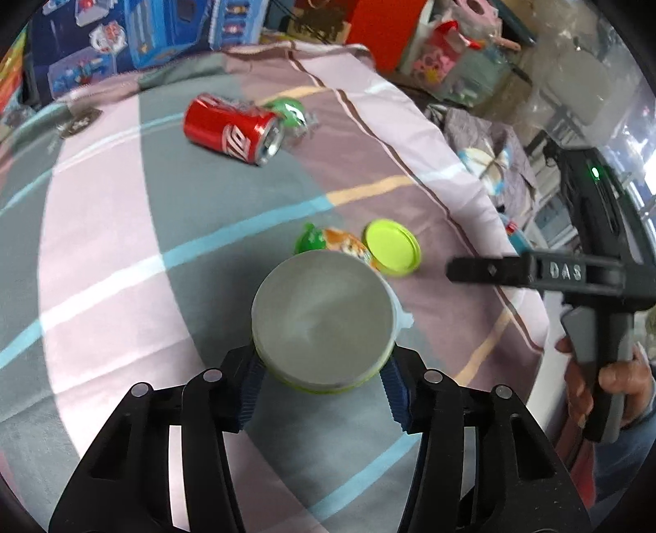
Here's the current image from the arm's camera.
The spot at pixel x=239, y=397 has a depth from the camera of 69 millimetres.
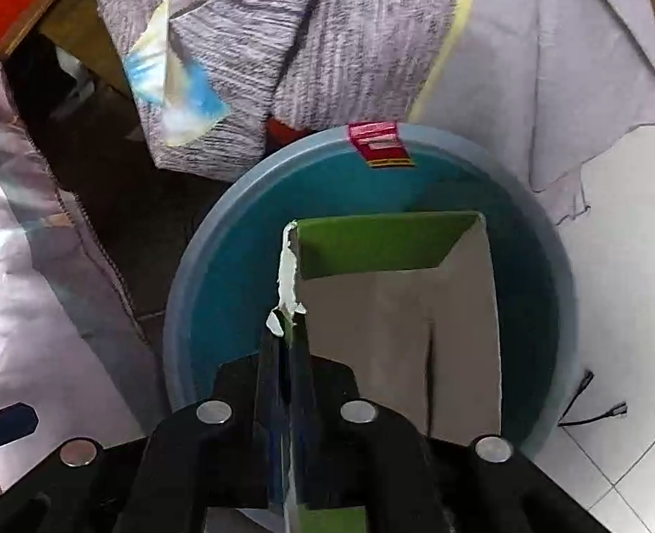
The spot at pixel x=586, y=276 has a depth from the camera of 544 millimetres.
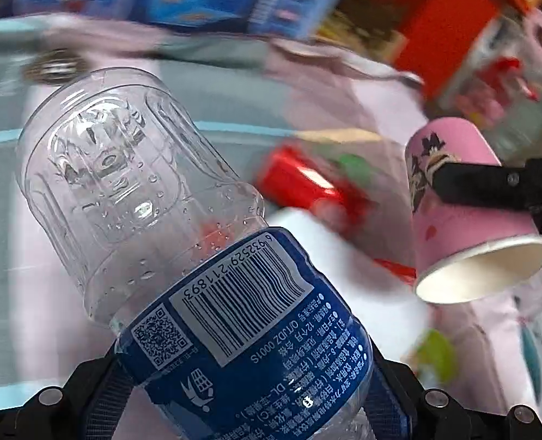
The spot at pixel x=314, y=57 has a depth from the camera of 454 millimetres.
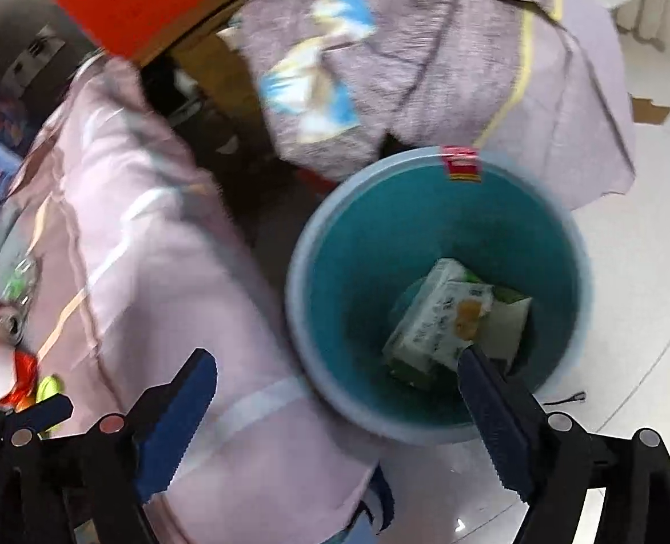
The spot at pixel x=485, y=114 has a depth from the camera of 279 millimetres.
